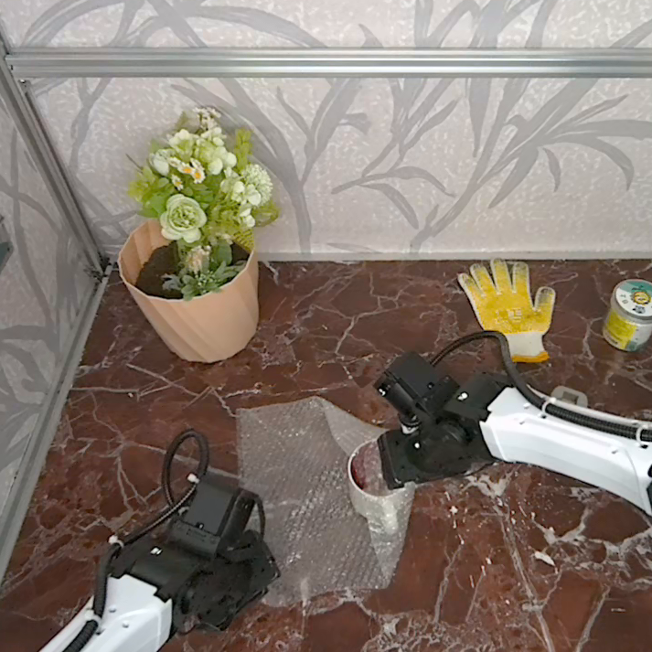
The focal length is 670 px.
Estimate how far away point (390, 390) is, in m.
0.739
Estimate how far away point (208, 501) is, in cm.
67.8
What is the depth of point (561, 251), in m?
1.265
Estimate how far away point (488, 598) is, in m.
0.851
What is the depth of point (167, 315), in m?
0.959
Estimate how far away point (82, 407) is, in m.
1.034
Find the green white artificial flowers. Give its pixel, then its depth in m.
(200, 180), 0.917 m
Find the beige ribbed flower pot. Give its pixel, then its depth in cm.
(215, 328), 98.3 cm
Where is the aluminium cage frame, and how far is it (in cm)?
(26, 68), 94.9 cm
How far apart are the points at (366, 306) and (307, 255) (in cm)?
18.4
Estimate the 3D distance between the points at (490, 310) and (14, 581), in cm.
79.9
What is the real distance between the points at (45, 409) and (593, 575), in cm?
86.7
